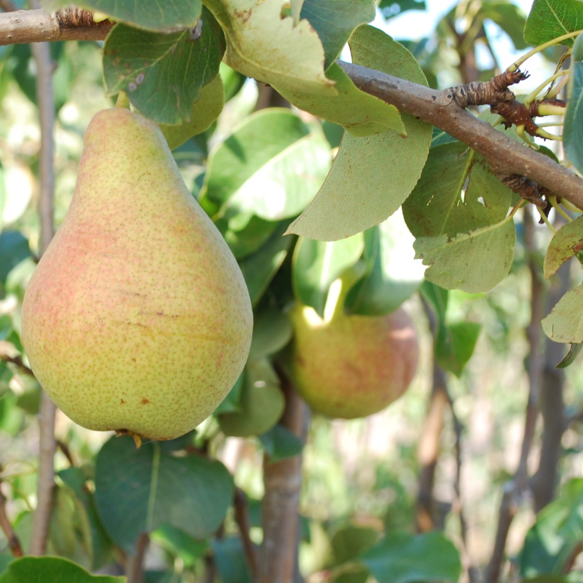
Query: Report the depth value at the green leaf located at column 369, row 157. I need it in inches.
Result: Depth: 15 inches.
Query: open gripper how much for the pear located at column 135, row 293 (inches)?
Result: Best guess: 3 inches.
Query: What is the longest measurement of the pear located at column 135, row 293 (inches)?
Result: It comes to about 4 inches.
